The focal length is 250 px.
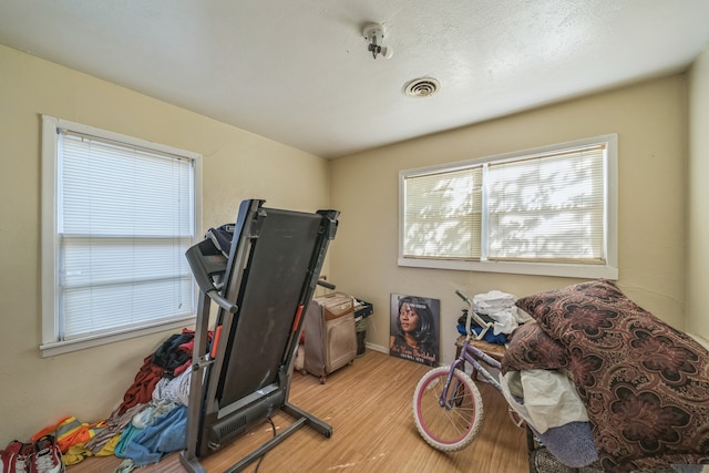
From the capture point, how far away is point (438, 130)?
270cm

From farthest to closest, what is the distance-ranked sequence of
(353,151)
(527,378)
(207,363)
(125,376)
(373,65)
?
(353,151) > (125,376) > (373,65) > (207,363) > (527,378)

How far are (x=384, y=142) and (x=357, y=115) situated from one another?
2.45ft

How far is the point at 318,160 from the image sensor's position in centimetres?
359

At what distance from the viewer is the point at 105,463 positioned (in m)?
1.58

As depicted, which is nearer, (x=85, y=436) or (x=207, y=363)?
(x=207, y=363)

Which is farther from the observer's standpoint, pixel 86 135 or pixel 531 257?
pixel 531 257

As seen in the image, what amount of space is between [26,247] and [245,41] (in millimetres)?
1903

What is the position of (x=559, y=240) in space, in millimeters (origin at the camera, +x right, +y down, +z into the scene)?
(1745, 38, 2148)

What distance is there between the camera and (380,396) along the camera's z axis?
2270 mm

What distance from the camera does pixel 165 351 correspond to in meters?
2.08

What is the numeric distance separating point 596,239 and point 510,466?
1.76 m

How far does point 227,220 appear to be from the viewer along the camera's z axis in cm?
261

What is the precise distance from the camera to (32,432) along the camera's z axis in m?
1.63

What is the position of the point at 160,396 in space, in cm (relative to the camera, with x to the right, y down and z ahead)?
(-147, 120, 191)

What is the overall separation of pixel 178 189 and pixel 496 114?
2.99 metres

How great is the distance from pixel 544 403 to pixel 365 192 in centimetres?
268

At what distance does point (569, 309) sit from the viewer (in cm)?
117

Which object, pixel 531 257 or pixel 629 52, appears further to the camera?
pixel 531 257

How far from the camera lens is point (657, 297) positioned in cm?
183

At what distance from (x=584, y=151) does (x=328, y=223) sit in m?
2.17

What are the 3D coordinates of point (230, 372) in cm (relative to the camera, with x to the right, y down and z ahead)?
(-77, 85, 158)

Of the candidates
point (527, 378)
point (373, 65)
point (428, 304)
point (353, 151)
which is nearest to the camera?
point (527, 378)
